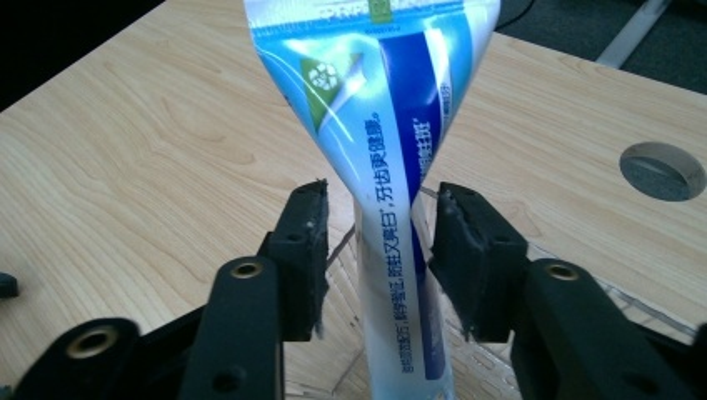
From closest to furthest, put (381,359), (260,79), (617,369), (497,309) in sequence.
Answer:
(617,369)
(497,309)
(381,359)
(260,79)

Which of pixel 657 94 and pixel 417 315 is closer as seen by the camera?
pixel 417 315

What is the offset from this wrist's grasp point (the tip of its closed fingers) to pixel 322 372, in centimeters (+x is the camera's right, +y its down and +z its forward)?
(-2.6, 9.4, 9.7)

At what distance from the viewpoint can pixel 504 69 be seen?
314mm

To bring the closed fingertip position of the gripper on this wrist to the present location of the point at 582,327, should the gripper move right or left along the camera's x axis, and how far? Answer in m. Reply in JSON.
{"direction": "right", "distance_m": 0.027}

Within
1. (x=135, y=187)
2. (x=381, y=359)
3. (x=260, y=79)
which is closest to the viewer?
(x=381, y=359)

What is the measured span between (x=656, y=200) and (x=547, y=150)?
73 mm

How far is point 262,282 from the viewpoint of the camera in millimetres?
67

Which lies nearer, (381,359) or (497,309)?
(497,309)

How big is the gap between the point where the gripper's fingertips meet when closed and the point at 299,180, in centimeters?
17.8

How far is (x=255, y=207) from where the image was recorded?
27.5 cm

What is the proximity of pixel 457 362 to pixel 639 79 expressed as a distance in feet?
0.877

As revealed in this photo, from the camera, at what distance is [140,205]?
0.292 m

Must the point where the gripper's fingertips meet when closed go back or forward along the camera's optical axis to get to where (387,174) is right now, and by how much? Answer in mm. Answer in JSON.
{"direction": "back", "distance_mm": 28}

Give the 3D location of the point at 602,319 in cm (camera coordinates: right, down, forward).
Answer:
(4.0, 1.9, 5.8)

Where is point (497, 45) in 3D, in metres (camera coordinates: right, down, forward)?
(0.133, -0.141, 0.331)

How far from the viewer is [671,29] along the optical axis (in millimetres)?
1175

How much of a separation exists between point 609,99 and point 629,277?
5.82 inches

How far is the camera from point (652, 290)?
0.207 m

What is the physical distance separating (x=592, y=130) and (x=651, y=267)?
0.107 meters

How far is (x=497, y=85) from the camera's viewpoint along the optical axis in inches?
12.02

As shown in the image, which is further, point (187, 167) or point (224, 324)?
point (187, 167)

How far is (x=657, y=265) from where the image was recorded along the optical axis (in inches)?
8.42

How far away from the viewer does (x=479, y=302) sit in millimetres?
77

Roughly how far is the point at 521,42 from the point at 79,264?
1.350 feet

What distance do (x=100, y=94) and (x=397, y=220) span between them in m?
0.415

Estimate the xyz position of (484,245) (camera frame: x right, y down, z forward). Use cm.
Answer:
(2.7, 1.0, 7.5)
